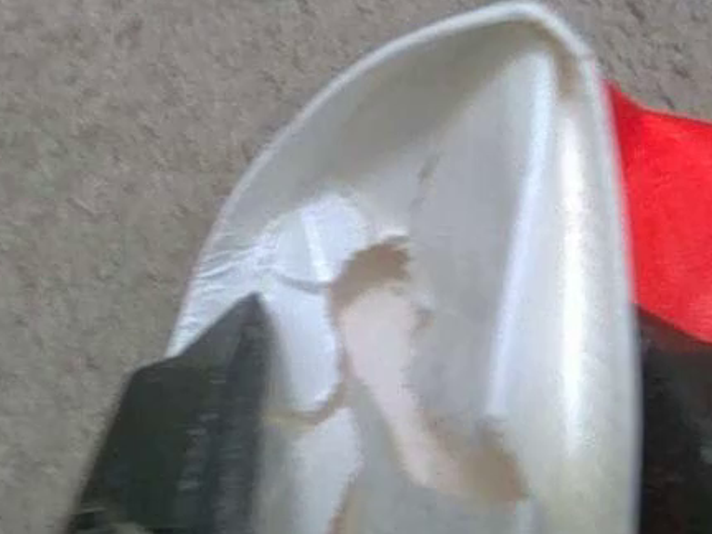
<question>So how far away from us is point column 300, row 32 in this picture? In centimeters, please.</question>
<answer>17.4</answer>
<question>How far does the camera sit from point column 65, row 22? In centimeters, please.</question>
<answer>17.5</answer>
<question>How far away from the viewer does point column 195, row 147 sit? In centimeters, please.</question>
<answer>16.6</answer>
<question>Guess how far point column 70, row 12 is from the lens. In centimeters, please.</question>
<answer>17.6</answer>
<question>Give me the depth of point column 190, row 0. In centimeters, please.</question>
<answer>17.7</answer>
<question>Tell me how far into the scene point column 251, row 22 sits, measured from the camera. In centimeters, please.</question>
<answer>17.5</answer>
<question>distance camera point column 140, row 5
In centimeters, please.</question>
<answer>17.7</answer>
<question>What is the direct line distance between point column 140, row 5 and point column 70, row 12? In centimeters, please.</question>
<answer>1.5</answer>
